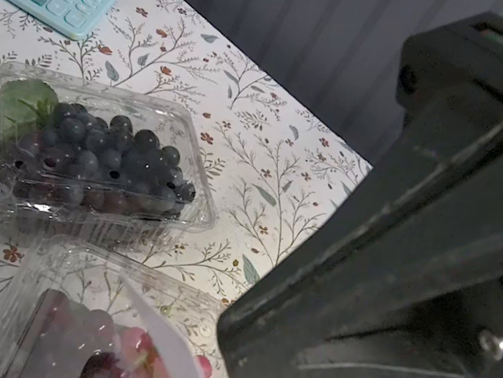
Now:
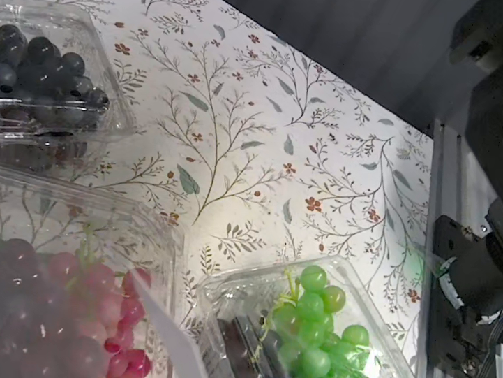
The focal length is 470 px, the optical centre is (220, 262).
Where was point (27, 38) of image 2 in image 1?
[135, 129]
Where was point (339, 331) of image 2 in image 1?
out of view
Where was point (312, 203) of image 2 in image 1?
hidden
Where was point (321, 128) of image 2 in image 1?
hidden
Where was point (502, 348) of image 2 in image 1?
out of view
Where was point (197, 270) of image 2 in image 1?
hidden
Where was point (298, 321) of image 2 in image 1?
out of view
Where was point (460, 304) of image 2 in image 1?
out of view
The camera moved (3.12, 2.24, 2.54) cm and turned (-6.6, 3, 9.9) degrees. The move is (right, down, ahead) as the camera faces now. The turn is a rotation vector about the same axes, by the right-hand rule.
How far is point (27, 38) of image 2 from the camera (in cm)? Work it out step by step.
Match in image 1: (135, 129)
Lens distortion: small, but non-square pixels can throw off triangulation
Estimated depth ≈ 35.5 cm
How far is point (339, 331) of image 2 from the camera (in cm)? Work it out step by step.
Match in image 1: out of view, so can't triangulate
Estimated depth ≈ 32.9 cm
